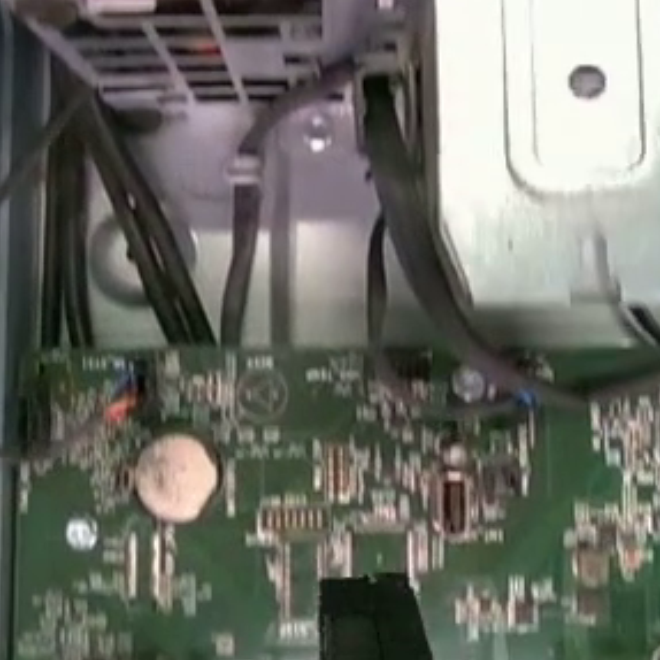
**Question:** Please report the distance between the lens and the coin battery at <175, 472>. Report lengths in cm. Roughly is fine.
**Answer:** 22 cm

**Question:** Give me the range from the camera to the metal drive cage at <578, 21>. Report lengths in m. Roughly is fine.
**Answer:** 0.15 m

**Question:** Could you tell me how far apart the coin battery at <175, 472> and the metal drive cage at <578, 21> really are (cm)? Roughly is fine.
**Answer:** 14 cm

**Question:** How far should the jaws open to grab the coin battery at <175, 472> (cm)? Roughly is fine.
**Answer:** 2 cm

